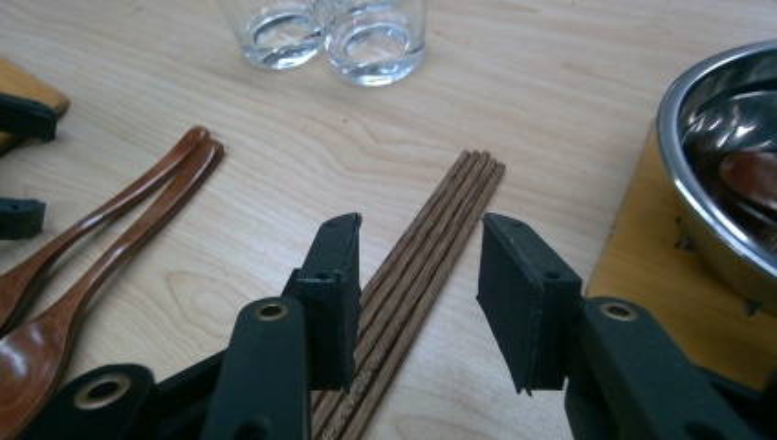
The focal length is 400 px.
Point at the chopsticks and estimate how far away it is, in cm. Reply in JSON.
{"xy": [449, 211], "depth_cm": 18.7}
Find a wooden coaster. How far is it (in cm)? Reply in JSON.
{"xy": [660, 275], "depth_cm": 15.9}
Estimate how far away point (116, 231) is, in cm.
20.7
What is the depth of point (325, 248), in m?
0.085
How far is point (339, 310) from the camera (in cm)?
7.4
